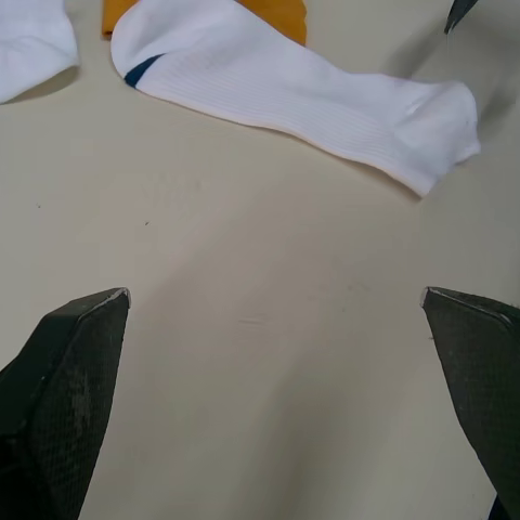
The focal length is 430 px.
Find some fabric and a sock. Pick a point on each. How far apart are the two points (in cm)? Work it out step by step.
Fabric: at (224, 65), depth ~ 25.6 cm
Sock: at (285, 15), depth ~ 29.3 cm
Difference in the image plane ~ 6.5 cm
Depth difference = 29.3 - 25.6 = 3.7 cm
Straight-line distance = sqrt(difference in the image plane**2 + depth difference**2) = sqrt(6.5**2 + 3.7**2) = 7.5 cm
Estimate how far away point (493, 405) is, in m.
0.074
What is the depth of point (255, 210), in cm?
20.0
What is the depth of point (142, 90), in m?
0.231
